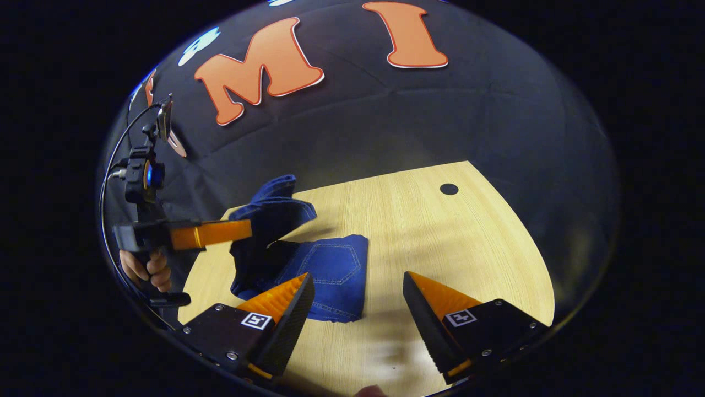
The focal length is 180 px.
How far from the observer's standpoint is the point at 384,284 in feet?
0.987

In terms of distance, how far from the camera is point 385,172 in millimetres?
599

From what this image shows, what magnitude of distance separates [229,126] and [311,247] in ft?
1.610

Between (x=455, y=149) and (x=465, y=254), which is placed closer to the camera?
(x=465, y=254)

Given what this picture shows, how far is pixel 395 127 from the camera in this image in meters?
0.449

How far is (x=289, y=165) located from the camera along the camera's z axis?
0.558 metres

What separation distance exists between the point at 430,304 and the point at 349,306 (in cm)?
23.2

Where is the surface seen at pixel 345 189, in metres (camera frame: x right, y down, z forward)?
(-0.028, -0.050, 0.600)

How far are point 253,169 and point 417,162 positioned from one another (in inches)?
22.97

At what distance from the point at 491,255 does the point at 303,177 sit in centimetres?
61.4

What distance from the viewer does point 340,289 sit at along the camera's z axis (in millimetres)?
295

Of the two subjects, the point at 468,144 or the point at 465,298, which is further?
the point at 468,144

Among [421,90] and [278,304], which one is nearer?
[278,304]

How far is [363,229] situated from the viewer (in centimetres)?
43.4

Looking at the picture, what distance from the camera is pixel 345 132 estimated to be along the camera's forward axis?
1.514 feet

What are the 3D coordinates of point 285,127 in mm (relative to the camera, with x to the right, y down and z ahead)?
(-197, -246, 435)

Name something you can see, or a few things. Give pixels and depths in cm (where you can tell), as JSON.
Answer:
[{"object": "wooden table", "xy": [440, 248], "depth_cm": 32.5}, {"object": "blue jeans", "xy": [330, 264], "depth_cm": 34.8}, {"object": "cuffs", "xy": [278, 207]}]

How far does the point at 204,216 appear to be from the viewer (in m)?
0.693
